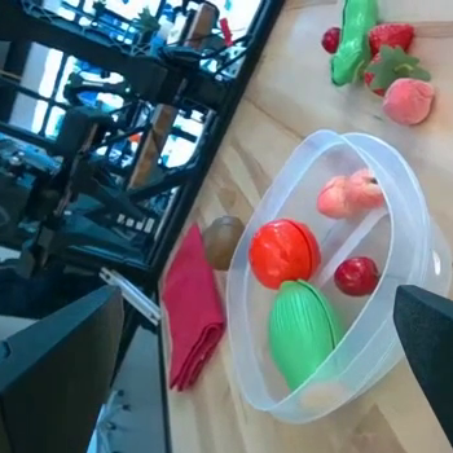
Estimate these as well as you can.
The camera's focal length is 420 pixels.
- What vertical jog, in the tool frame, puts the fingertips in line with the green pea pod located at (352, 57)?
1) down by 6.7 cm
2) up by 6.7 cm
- 2
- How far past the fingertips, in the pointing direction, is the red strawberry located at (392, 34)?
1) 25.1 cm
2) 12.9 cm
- 1
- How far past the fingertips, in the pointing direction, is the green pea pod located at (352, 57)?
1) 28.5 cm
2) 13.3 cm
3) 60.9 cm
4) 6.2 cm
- 1
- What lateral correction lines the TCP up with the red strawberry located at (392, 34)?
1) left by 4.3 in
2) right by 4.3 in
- 2
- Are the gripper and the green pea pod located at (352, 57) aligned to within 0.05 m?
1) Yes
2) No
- 2
